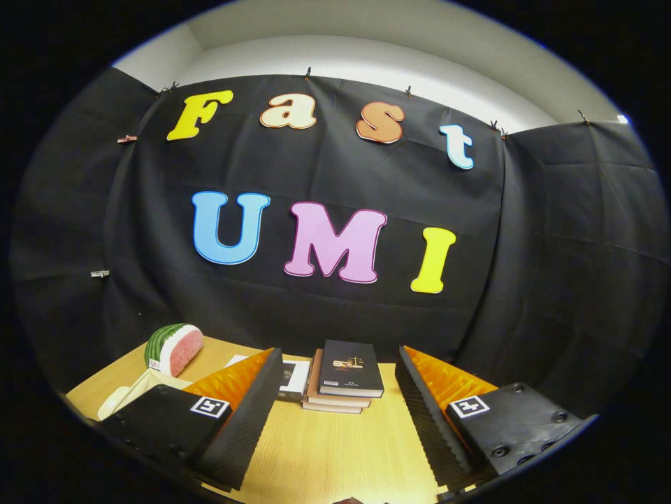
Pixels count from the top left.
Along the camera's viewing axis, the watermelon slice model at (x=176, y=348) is 51.2 cm out.
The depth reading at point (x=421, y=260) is 89.5 cm.
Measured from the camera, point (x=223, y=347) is 74.4 cm away.
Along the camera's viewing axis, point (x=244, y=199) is 82.8 cm out.
